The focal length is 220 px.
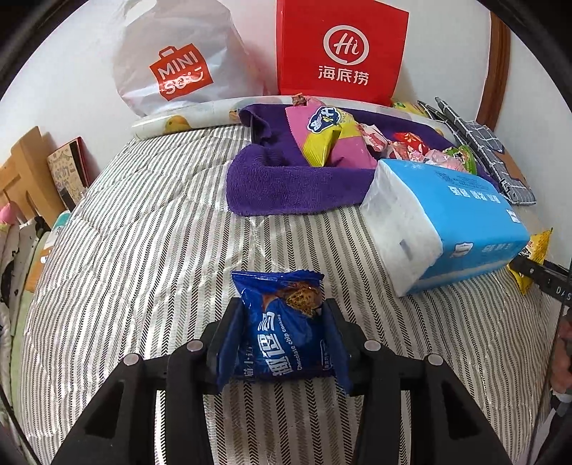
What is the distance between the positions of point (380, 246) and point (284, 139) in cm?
19.0

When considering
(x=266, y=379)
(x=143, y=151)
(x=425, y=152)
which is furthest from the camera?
(x=143, y=151)

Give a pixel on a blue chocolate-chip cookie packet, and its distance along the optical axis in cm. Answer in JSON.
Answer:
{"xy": [282, 340], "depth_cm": 9.4}

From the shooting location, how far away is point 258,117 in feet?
0.801

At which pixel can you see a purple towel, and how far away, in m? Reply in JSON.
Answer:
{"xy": [286, 193], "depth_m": 0.162}

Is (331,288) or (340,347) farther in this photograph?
(331,288)

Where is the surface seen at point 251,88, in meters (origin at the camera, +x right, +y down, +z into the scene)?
(-0.053, -0.274, 0.301)

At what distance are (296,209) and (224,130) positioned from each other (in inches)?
8.89

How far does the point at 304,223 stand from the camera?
0.560 ft

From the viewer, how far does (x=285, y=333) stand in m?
0.095

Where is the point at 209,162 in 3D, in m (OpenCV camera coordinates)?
(-0.084, -0.100, 0.232)

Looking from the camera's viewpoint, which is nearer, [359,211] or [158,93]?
[359,211]

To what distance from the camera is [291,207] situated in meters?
0.170

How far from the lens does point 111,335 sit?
10.4 centimetres

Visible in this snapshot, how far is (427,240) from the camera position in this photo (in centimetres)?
9.9

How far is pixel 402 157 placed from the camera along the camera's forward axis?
0.752 feet

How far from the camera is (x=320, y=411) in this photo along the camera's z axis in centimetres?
8.8

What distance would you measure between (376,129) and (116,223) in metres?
0.319

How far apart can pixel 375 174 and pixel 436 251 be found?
0.081 meters

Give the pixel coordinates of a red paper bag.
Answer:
(340, 54)

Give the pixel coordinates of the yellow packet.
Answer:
[536,247]

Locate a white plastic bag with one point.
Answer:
(179, 72)
